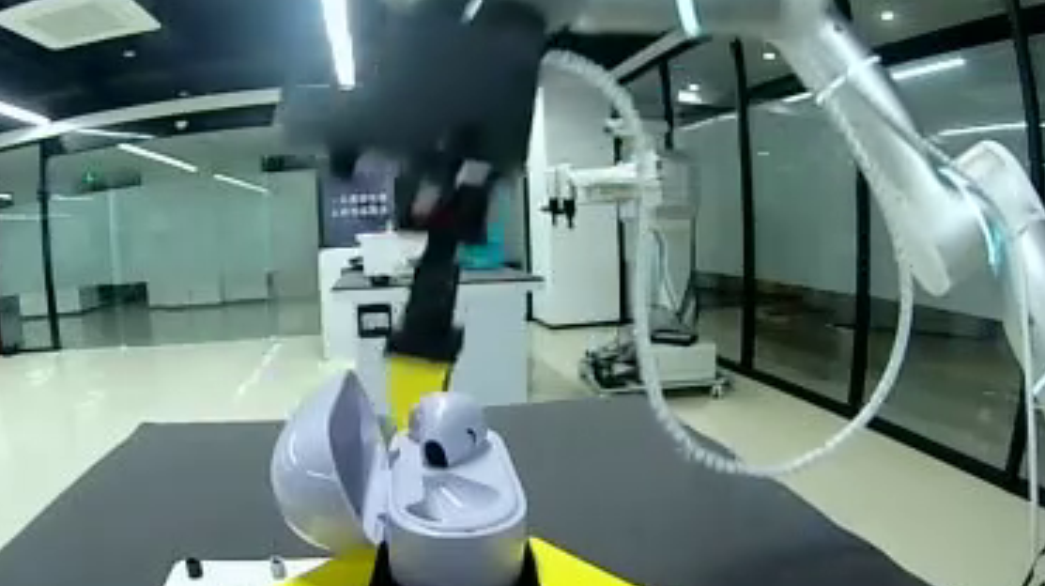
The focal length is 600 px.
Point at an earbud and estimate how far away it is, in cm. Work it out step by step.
Pixel: (449, 426)
Edge pixels: (430, 395), (466, 458)
Size in pixels = sqrt((466 - 430)^2 + (458 - 395)^2) = 73 px
True size: about 1.4 cm
Distance from the camera = focal length * true size / size in pixels = 600 * 1.4 / 73 = 11.5 cm
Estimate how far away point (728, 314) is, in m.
3.637
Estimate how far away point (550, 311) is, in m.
4.520
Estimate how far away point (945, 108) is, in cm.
206.3
